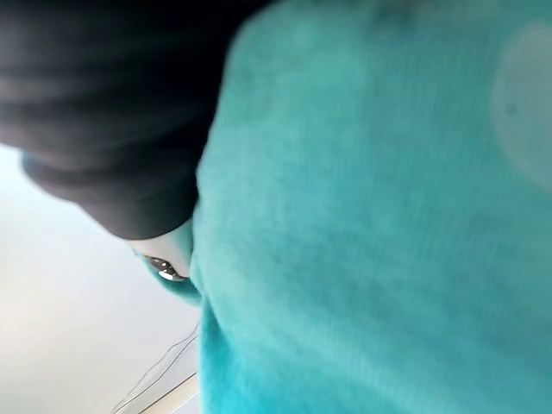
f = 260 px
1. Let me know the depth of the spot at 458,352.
around 2.4 inches
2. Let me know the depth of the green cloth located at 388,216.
around 2.4 inches
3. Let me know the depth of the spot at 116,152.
around 2.7 inches
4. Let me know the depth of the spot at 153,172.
around 3.0 inches
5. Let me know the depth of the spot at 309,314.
around 2.8 inches
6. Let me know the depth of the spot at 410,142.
around 2.2 inches
